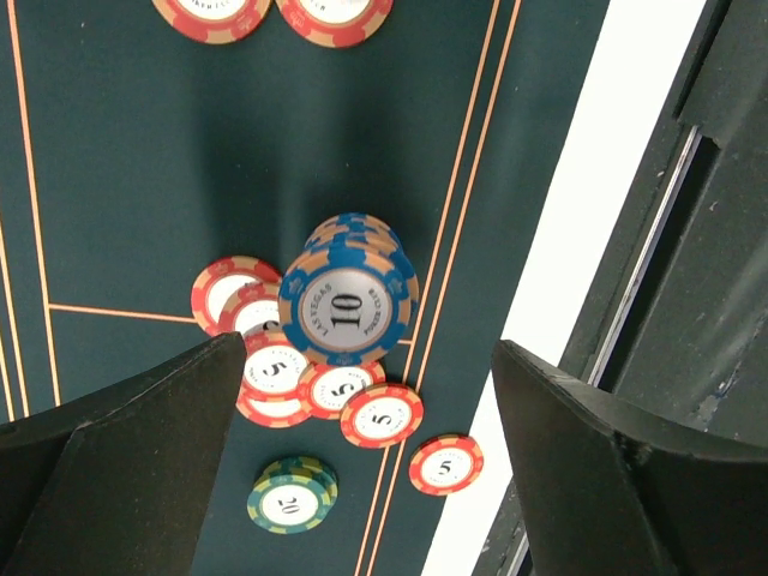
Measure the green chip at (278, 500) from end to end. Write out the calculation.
Real size ≈ 4.0 cm
Endpoints: (247, 500), (331, 500)
Size in pixels = 331 - 247 = 84 px
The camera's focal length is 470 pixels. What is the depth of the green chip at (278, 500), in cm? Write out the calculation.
Distance = focal length · real size / size in pixels = 470 · 4.0 / 84 = 22.4 cm
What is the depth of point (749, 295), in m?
0.225
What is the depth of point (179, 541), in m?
0.107
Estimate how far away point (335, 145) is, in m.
0.172
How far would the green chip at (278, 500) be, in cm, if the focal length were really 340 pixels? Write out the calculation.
Distance = focal length · real size / size in pixels = 340 · 4.0 / 84 = 16.2 cm
